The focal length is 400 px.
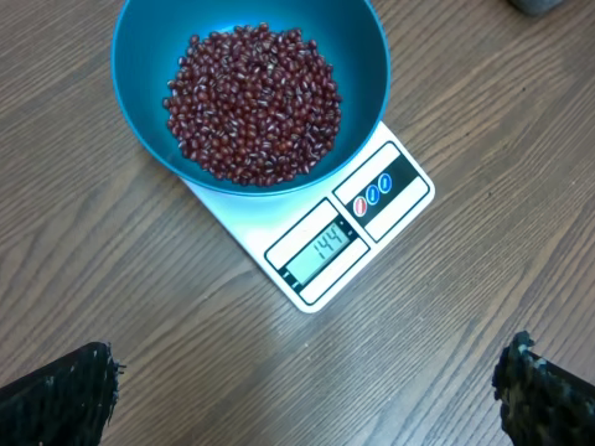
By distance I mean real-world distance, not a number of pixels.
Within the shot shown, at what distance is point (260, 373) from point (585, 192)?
33.4 cm

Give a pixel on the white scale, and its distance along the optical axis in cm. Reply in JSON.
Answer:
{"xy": [341, 268], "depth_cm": 31.5}

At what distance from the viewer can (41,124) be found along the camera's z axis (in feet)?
1.073

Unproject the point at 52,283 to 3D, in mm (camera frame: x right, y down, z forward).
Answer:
(-185, 46, 310)

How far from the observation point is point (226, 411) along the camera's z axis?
306mm

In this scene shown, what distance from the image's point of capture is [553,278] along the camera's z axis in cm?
34.6

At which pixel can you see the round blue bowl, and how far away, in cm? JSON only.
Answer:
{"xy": [150, 50], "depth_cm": 26.9}

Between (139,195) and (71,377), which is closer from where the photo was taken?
(71,377)

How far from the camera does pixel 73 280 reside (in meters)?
0.311

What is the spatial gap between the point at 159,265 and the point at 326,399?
0.168 meters

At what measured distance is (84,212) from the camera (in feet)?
1.049

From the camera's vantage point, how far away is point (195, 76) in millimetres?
293

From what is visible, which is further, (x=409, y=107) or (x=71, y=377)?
(x=409, y=107)

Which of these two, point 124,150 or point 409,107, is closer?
point 124,150

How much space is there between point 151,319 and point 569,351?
1.151 feet

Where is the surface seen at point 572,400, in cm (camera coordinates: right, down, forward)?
(4.9, 3.2, 6.9)

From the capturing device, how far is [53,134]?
0.327 m

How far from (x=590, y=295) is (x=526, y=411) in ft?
1.114

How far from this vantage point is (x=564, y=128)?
0.370 metres
